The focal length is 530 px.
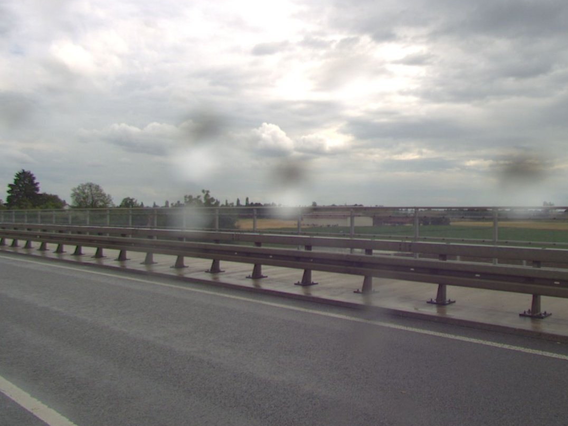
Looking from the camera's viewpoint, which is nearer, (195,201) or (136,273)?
(136,273)

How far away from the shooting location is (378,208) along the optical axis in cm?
1190

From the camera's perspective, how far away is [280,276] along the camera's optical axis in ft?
33.2

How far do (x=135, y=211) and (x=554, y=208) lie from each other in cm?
1510

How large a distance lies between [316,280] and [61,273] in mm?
6208

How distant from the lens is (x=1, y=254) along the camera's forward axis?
58.9 feet

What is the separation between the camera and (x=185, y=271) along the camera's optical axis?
37.9 ft

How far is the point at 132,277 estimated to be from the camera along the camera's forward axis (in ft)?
36.6

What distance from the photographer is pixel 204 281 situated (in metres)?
9.99

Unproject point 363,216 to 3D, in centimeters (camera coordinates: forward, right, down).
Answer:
(1225, 189, 7)

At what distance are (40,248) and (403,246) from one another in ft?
45.8

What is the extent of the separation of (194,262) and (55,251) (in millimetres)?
6359

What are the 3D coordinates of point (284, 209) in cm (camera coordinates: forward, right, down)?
(1425, 5, -8)

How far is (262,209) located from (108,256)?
4.63m

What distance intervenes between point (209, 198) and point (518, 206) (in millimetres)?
60178

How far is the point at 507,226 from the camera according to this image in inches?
393

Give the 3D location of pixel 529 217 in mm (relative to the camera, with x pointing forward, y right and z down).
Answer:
(9411, 4554, 78)

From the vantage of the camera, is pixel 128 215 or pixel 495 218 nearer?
pixel 495 218

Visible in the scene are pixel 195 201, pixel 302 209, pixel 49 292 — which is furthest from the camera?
pixel 195 201

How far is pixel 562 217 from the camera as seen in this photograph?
353 inches

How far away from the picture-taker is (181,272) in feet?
36.9

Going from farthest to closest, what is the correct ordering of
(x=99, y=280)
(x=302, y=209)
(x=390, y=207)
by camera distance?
(x=302, y=209)
(x=390, y=207)
(x=99, y=280)

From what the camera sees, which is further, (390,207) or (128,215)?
(128,215)
